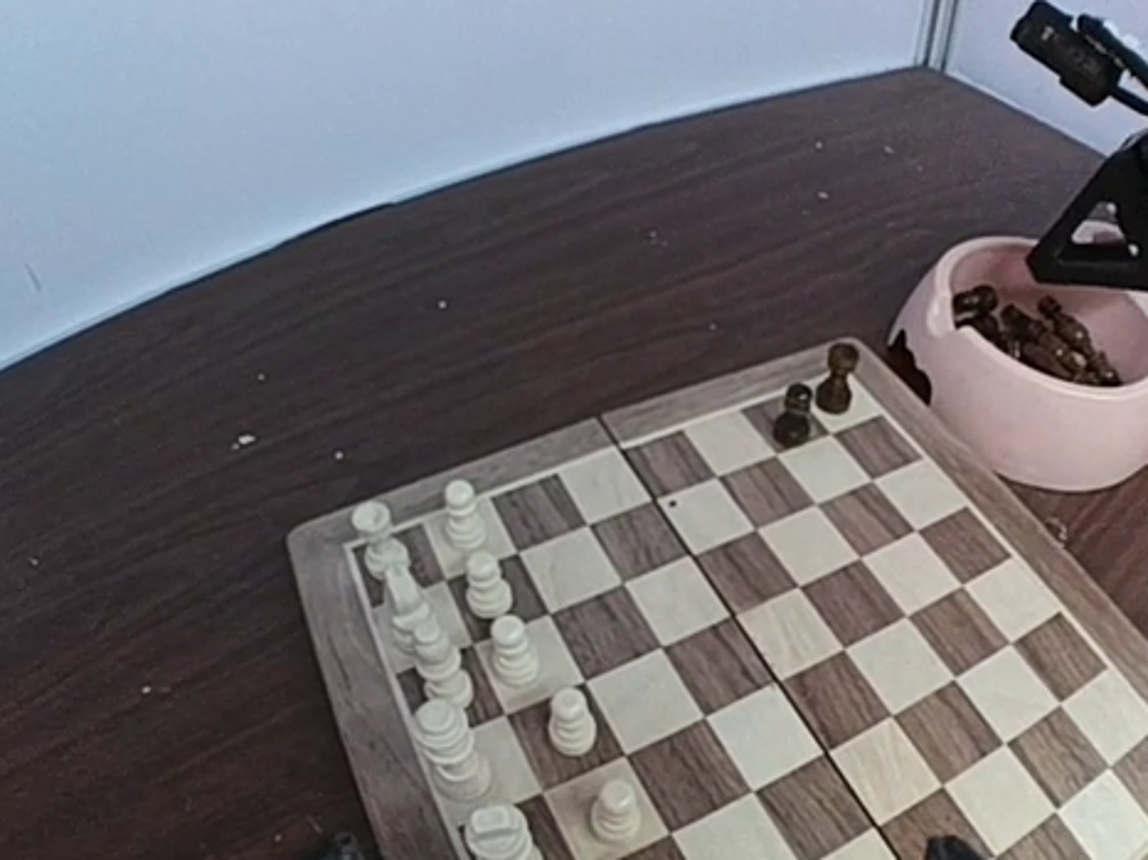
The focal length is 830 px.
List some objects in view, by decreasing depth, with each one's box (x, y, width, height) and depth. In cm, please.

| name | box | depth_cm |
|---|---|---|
| dark brown chess piece | [953, 283, 45, 42] | 42.1 |
| dark brown chess piece | [815, 343, 45, 71] | 36.4 |
| dark brown chess piece | [774, 384, 39, 62] | 35.4 |
| white chess piece | [443, 481, 42, 73] | 30.9 |
| white chess piece | [466, 550, 46, 71] | 29.0 |
| white chess piece | [352, 503, 57, 76] | 28.8 |
| white chess piece | [490, 614, 50, 74] | 27.2 |
| white chess piece | [384, 564, 50, 91] | 26.3 |
| white chess piece | [549, 688, 47, 69] | 25.3 |
| white chess piece | [411, 616, 64, 94] | 24.5 |
| white chess piece | [589, 779, 52, 64] | 22.9 |
| white chess piece | [414, 700, 79, 103] | 21.6 |

